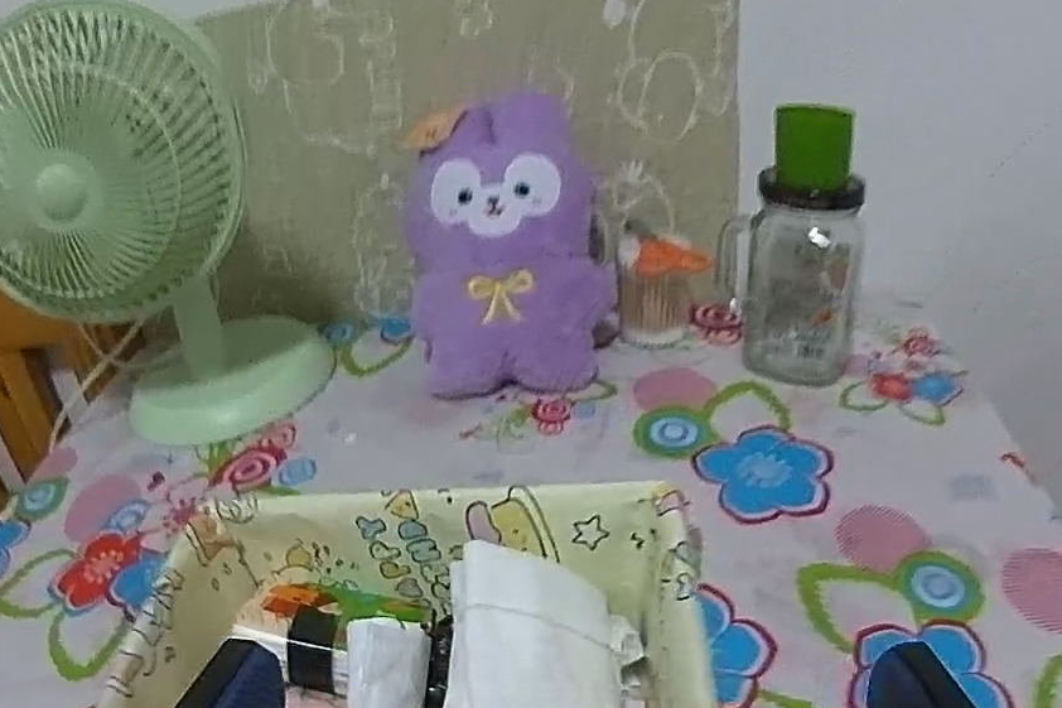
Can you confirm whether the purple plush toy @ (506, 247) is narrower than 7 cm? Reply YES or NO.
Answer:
NO
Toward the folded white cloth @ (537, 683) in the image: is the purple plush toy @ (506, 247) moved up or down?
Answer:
down
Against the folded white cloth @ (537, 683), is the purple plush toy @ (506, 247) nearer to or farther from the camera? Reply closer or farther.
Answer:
farther
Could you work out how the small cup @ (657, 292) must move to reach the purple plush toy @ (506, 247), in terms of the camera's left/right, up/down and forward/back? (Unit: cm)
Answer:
left 10.5, up 2.0, back 5.2
